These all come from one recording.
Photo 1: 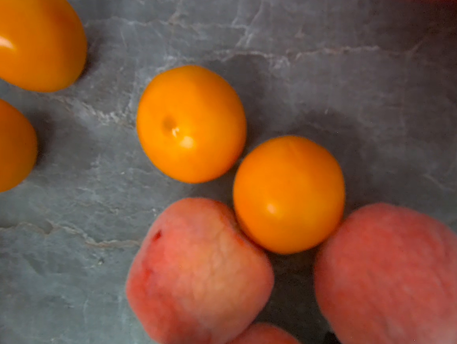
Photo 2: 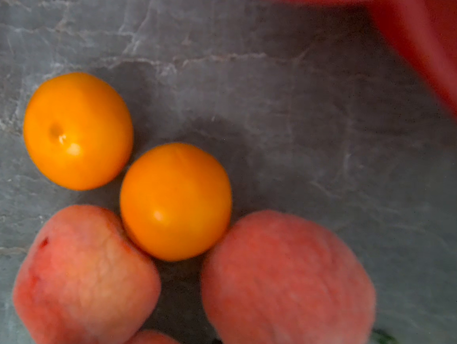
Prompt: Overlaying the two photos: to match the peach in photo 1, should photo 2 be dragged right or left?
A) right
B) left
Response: A) right

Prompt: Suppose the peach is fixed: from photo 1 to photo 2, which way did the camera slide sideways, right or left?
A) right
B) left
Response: A) right

